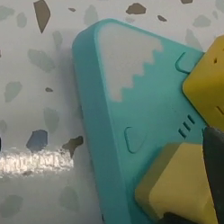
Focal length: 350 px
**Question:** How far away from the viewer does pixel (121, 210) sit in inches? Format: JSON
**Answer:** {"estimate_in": 7.8}

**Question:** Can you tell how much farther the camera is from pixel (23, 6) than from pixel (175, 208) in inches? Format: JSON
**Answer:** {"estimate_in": 2.9}

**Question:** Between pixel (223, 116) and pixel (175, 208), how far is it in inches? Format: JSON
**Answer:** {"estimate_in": 2.9}

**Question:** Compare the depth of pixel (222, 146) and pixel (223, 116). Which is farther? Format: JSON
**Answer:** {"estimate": "pixel (223, 116)"}

